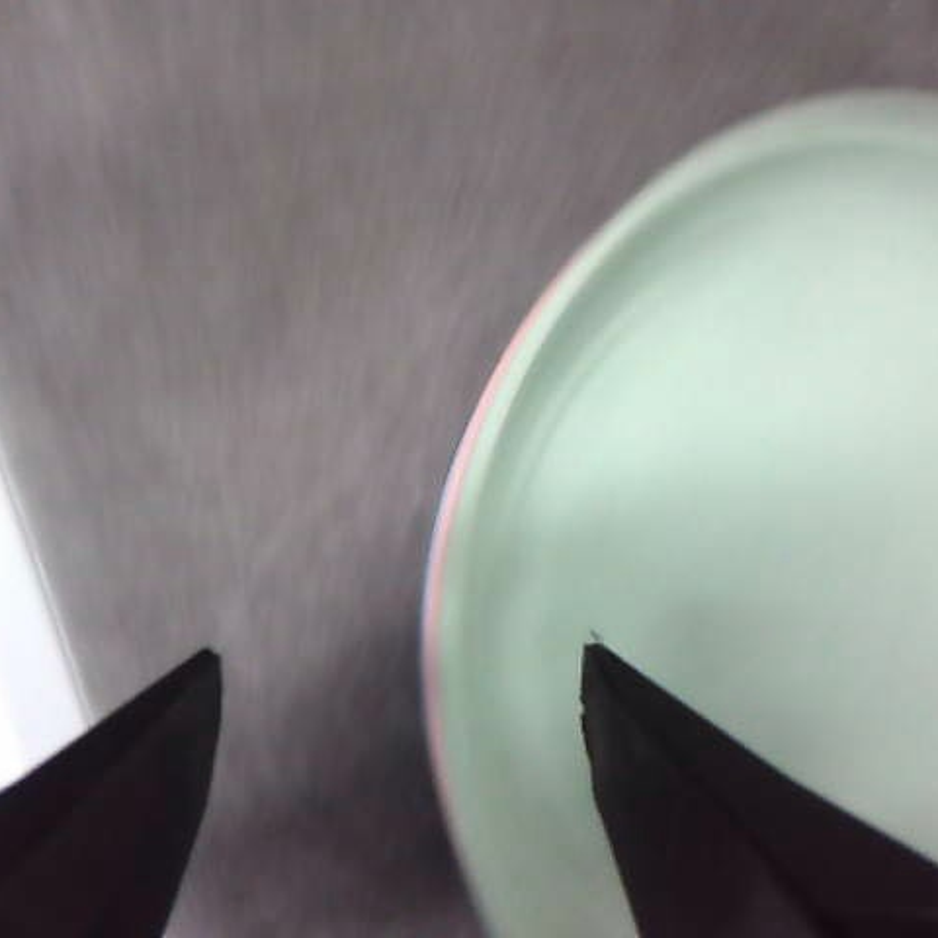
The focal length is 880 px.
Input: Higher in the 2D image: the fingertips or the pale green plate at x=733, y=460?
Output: The pale green plate at x=733, y=460
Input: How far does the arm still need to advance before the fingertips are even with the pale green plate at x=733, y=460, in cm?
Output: 8.9 centimeters
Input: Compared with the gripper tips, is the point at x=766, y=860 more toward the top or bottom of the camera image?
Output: Bottom
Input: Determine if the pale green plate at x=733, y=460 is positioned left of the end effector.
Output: No
